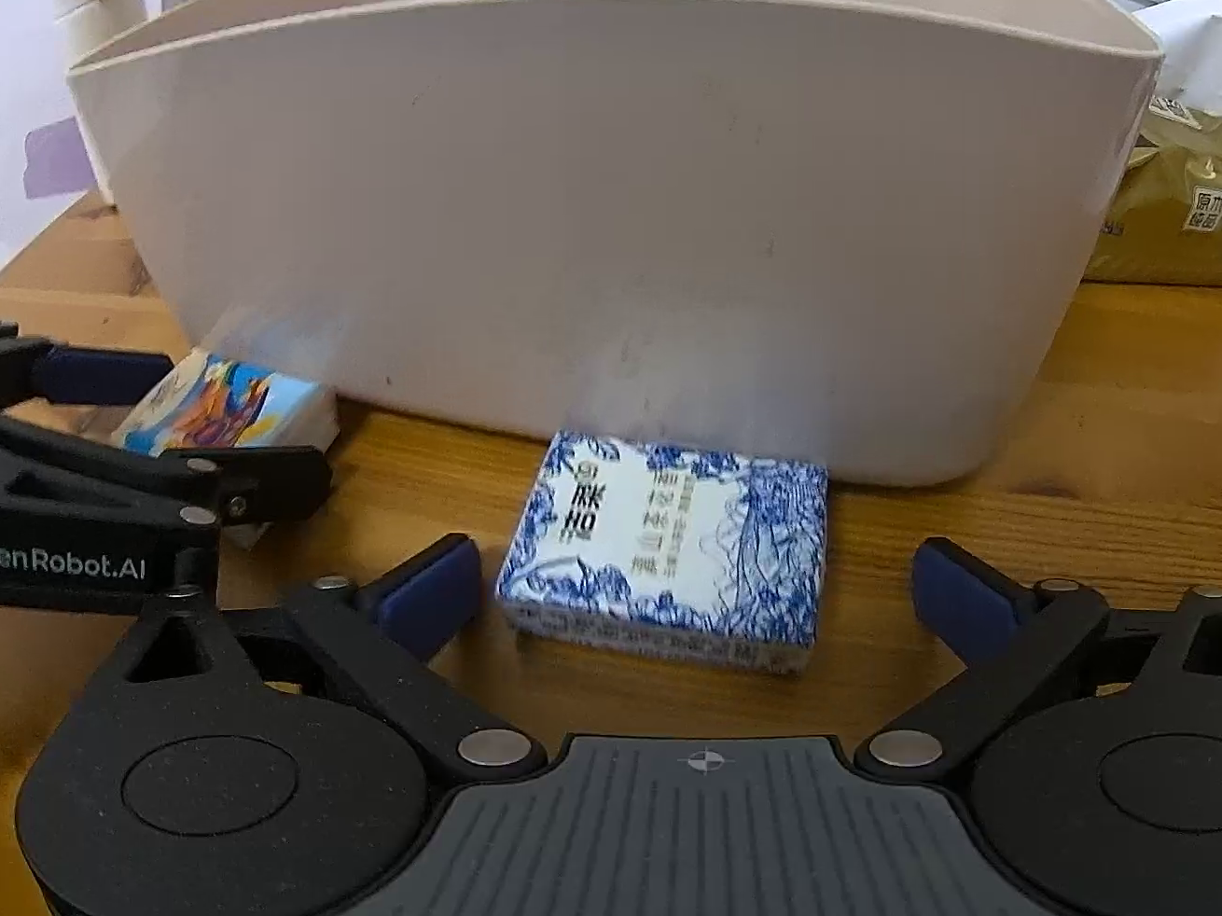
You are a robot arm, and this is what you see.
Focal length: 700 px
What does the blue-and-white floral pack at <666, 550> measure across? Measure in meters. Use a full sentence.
For the blue-and-white floral pack at <666, 550>, the width is 0.063 meters.
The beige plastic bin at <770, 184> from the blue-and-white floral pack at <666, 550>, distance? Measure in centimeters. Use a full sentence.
The estimated distance from the blue-and-white floral pack at <666, 550> to the beige plastic bin at <770, 184> is 7.3 centimeters.
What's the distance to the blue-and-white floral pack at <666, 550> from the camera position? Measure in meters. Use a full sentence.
The range from the camera to the blue-and-white floral pack at <666, 550> is 0.136 meters.
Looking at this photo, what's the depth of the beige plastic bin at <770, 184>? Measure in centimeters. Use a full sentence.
The camera sees the beige plastic bin at <770, 184> at a depth of 10.5 centimeters.
